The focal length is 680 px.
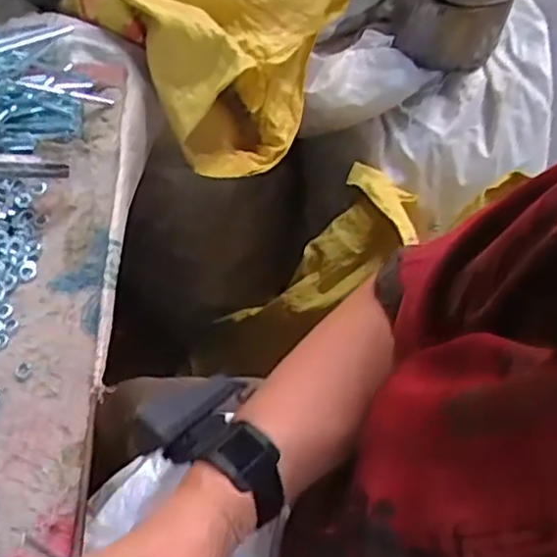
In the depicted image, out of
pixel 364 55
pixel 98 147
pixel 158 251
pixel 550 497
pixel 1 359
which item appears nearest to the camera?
pixel 550 497

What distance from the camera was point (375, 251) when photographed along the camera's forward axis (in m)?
0.79

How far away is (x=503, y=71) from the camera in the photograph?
89.8cm

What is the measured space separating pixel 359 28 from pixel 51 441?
73.7 cm

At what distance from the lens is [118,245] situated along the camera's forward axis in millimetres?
546

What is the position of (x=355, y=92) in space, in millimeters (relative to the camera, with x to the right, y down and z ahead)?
(88, -217, 825)

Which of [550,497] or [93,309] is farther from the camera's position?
[93,309]

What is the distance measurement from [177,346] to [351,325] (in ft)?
2.23

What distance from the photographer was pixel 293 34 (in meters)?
0.73

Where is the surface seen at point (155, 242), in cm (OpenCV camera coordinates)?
(-17.2, -5.0, 93.6)

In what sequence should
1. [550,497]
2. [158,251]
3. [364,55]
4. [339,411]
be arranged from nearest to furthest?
[550,497], [339,411], [364,55], [158,251]

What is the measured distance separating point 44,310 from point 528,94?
2.188ft

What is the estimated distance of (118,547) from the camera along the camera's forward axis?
1.075ft

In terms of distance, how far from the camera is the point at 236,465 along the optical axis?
37.5 cm

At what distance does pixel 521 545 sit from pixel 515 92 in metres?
0.72

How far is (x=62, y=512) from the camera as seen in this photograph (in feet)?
1.39

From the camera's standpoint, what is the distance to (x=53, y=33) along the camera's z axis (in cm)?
64.5

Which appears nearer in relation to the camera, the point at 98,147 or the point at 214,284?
the point at 98,147

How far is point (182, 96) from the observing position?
634mm

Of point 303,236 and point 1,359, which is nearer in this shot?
point 1,359

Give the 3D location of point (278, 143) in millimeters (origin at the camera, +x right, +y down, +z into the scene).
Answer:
(-2, -145, 748)

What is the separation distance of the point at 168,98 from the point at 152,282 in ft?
1.29

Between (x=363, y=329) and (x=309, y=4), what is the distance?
0.43m
